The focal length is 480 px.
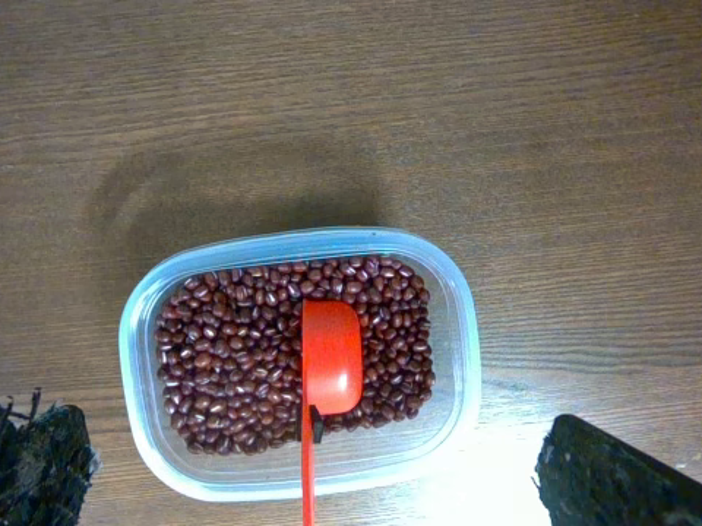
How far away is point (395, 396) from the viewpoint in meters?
0.25

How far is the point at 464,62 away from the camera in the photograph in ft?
0.93

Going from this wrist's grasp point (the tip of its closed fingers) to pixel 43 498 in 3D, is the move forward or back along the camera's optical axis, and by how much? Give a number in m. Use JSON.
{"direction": "back", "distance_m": 0.017}

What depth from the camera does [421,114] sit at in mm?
284

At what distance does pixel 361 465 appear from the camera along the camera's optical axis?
223mm

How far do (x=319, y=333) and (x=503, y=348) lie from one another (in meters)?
0.14

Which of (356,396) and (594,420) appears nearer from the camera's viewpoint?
(356,396)

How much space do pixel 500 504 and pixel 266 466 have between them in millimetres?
164

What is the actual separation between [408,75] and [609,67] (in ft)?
0.40

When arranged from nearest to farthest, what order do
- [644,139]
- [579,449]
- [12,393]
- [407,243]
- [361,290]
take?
[579,449] → [407,243] → [361,290] → [12,393] → [644,139]

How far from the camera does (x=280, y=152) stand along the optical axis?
0.28 metres

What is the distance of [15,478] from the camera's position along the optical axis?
69 mm

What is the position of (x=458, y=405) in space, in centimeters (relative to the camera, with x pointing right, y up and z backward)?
(5.0, -6.7, -22.7)

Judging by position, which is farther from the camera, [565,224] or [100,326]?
[565,224]

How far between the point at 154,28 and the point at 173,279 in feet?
0.53

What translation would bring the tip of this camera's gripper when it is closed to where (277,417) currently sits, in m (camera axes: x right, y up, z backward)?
(-0.030, -0.041, -0.135)

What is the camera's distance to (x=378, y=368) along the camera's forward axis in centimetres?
24.7

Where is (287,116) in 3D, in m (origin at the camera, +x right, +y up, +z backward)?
(-0.038, 0.086, -0.277)

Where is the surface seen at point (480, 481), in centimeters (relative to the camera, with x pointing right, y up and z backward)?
(8.1, -13.7, -30.1)

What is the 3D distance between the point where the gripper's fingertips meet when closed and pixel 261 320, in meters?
0.14

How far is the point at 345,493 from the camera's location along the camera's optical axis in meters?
0.29

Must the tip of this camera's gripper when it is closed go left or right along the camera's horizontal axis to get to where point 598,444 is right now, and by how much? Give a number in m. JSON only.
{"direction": "right", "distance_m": 0.047}

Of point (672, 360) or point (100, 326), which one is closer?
point (100, 326)

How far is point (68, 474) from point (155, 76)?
9.66 inches

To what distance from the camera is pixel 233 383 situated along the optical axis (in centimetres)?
22.4

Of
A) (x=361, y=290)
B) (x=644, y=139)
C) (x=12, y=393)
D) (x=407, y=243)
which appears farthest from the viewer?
(x=644, y=139)

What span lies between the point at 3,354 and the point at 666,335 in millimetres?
406
